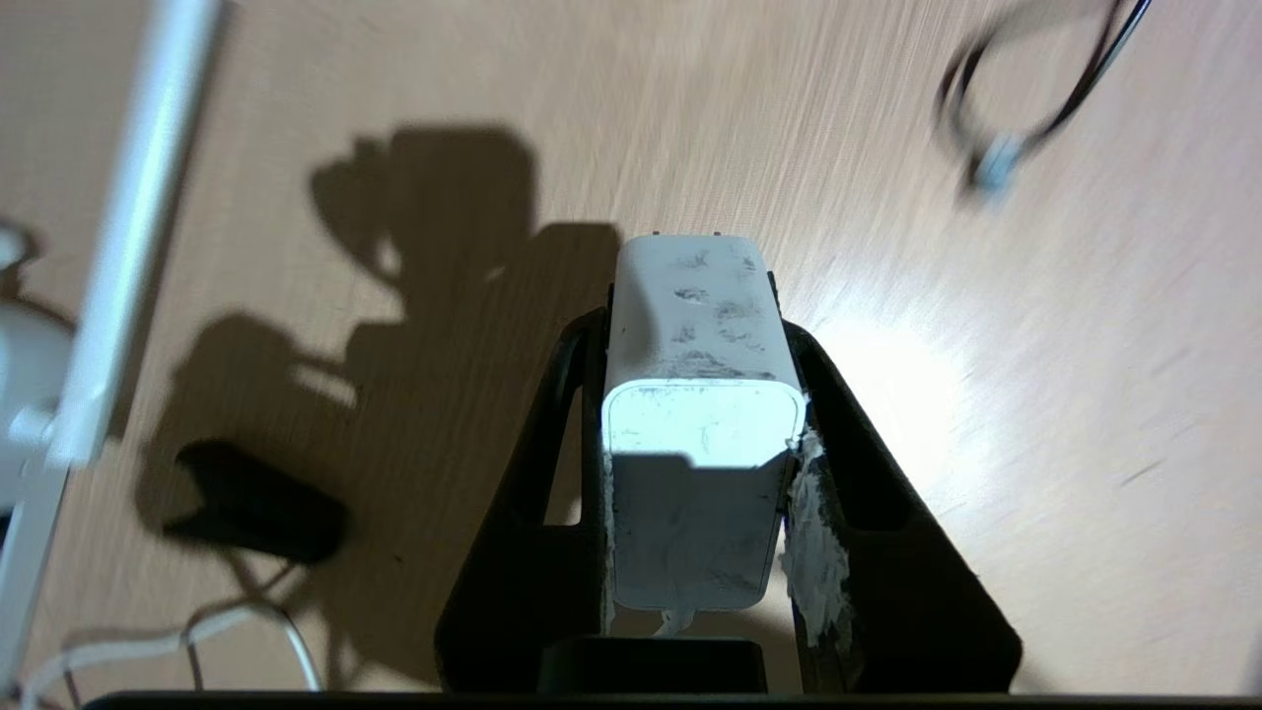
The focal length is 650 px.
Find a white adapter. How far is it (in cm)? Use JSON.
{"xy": [703, 410], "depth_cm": 9.5}
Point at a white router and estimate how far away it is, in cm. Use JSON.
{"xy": [59, 366], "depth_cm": 22.2}
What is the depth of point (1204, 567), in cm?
21.6
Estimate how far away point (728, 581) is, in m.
0.11
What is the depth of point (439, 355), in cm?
23.3
